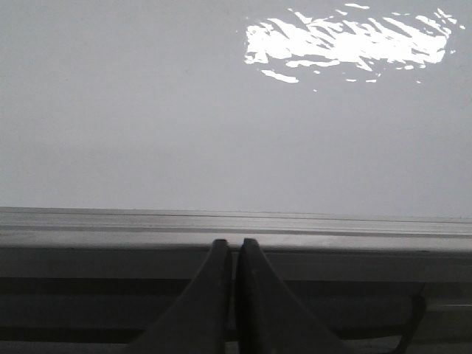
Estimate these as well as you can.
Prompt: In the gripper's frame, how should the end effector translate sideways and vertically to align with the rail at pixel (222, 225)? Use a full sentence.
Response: The alignment correction needed for the rail at pixel (222, 225) in gripper coordinates is 1 centimeter to the left and 2 centimeters down.

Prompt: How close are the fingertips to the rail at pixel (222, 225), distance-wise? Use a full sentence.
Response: The separation between the fingertips and the rail at pixel (222, 225) measures 7 centimeters.

